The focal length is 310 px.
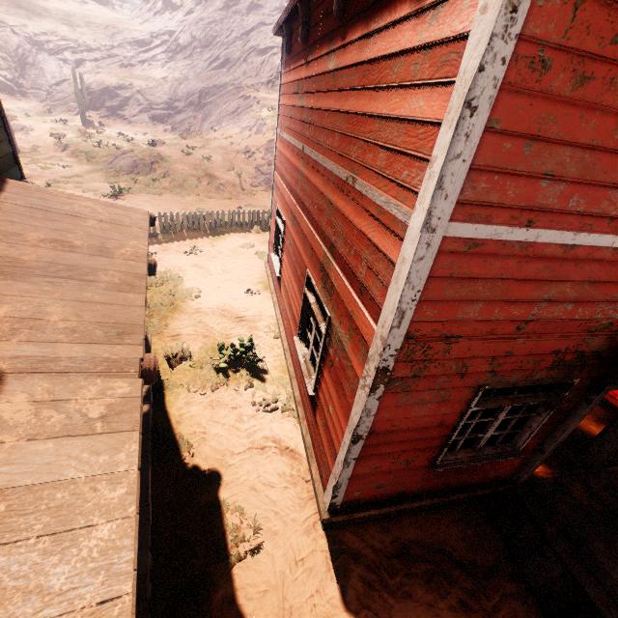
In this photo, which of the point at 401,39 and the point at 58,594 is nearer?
the point at 58,594

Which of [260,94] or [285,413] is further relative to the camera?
[260,94]

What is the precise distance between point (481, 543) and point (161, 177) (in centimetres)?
2290

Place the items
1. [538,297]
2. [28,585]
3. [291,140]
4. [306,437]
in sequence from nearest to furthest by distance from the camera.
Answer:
[28,585]
[538,297]
[306,437]
[291,140]

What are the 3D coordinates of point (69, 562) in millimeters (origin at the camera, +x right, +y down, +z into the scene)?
(-1066, 1126, 1373)

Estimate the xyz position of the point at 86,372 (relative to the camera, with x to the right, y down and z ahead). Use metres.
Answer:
(-1.62, 0.46, 2.25)

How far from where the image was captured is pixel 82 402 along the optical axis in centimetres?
203

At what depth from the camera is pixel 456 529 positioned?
5.16 m

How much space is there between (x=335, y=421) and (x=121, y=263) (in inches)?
128

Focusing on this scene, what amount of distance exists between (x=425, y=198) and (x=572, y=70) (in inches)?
39.9

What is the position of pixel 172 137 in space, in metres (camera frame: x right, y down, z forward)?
(-14.95, -18.76, 33.81)

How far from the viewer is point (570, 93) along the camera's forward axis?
184cm

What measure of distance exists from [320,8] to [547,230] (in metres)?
4.72

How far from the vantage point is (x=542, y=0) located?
1.57m

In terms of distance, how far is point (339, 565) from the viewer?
4.55 metres

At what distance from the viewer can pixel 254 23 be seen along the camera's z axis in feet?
139

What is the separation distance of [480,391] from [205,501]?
4509 millimetres

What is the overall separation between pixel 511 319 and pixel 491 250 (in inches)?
34.1

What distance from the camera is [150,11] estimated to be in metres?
53.0

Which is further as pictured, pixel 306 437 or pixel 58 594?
pixel 306 437

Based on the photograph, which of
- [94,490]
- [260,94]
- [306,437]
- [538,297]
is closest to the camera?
[94,490]

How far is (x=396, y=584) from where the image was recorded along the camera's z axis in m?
4.45

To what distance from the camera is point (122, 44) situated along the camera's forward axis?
1778 inches
